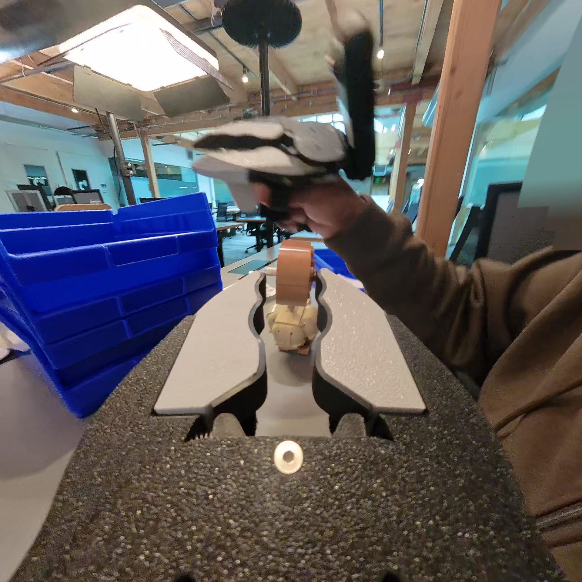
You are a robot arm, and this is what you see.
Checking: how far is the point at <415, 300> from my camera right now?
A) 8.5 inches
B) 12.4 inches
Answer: B
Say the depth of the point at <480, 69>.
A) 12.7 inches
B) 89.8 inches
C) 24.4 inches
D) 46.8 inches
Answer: D
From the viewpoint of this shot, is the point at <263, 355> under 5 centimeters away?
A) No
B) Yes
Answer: A
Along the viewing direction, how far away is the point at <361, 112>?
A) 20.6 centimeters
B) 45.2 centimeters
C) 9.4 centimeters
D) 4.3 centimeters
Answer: A
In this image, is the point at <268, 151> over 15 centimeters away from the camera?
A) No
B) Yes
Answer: B
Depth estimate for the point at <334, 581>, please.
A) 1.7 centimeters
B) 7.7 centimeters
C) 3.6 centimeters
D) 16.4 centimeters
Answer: C
